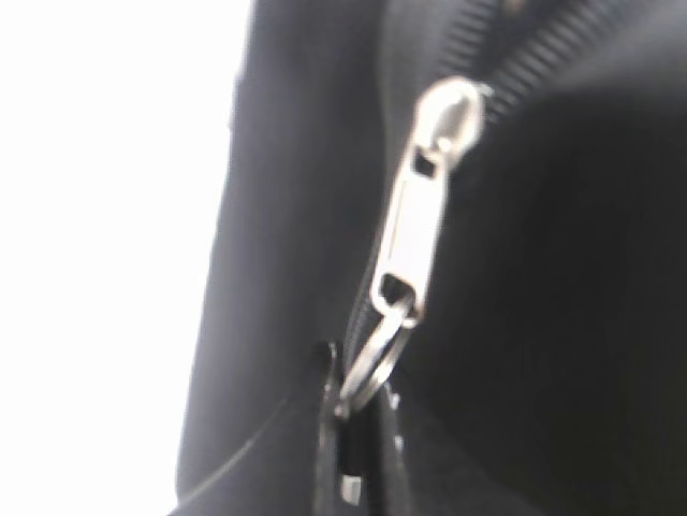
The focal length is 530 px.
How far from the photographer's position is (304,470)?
2.80 inches

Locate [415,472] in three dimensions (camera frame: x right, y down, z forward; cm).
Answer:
(0.9, 3.1, 7.1)

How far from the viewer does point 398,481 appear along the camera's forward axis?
6.9 centimetres

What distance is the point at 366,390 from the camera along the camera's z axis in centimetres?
9.6

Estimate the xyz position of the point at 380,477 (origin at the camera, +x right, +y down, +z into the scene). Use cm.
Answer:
(0.5, 3.2, 7.2)

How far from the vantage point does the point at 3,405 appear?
0.166 metres

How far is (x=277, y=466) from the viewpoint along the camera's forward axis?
0.072m

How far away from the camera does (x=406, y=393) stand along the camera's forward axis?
0.311 feet

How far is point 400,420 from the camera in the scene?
0.085 m

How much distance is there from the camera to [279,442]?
7.8cm

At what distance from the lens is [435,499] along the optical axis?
6.5cm
